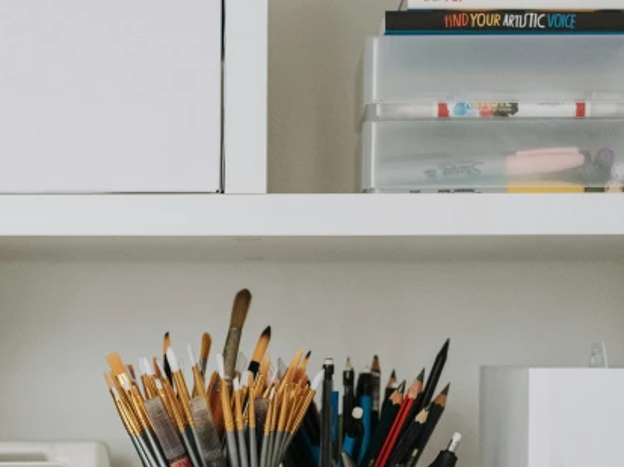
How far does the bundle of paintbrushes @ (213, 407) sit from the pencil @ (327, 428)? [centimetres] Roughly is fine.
10 centimetres
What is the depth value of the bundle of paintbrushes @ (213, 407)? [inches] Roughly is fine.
48 inches
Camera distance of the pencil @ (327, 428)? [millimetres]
1275 millimetres
